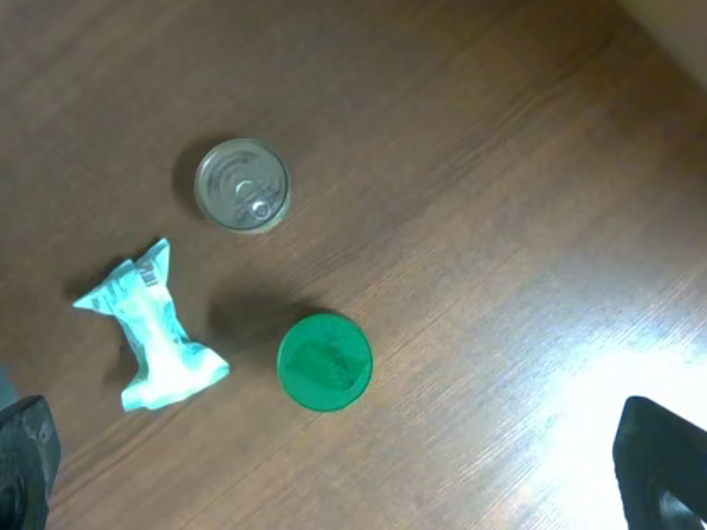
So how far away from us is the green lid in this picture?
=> Roughly 371 mm from the viewpoint.
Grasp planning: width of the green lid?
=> Maybe 64 mm.
